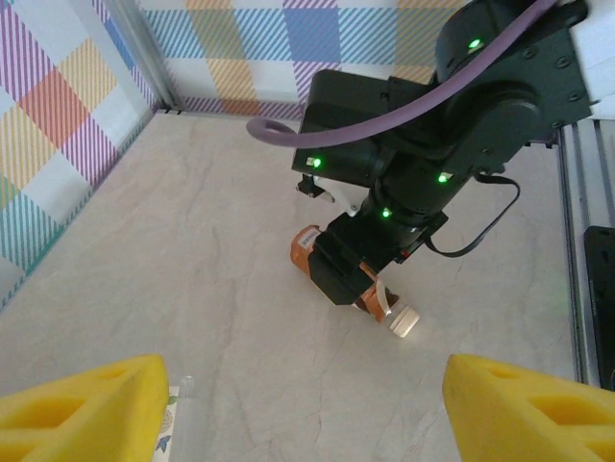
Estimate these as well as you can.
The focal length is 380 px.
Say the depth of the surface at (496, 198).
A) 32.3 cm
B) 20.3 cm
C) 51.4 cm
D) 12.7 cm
C
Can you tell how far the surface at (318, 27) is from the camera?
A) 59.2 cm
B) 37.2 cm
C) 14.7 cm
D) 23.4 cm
A
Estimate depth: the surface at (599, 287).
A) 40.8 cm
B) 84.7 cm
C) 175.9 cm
A
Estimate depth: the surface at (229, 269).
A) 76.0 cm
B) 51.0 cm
B
